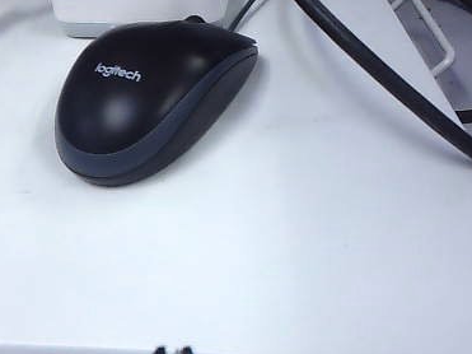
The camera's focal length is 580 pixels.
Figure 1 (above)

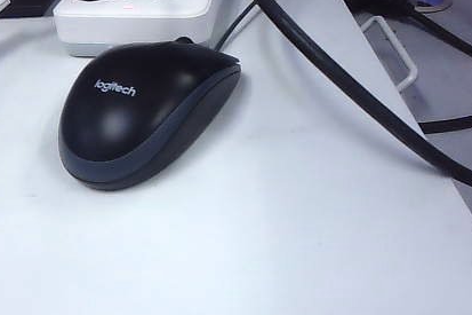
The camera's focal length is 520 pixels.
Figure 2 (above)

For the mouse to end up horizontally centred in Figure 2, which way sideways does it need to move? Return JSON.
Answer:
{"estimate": "right"}
